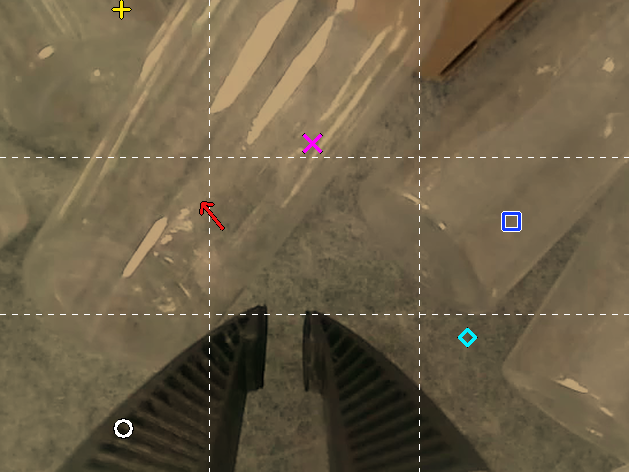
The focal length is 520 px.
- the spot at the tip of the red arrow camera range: 138 millimeters
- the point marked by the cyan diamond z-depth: 144 millimeters
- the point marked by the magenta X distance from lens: 143 millimeters
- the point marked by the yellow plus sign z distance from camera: 140 millimeters
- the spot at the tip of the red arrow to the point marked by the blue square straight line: 86 millimeters
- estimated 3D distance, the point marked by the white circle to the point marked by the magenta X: 85 millimeters
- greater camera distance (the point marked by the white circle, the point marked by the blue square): The point marked by the blue square
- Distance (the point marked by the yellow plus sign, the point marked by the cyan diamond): 129 millimeters
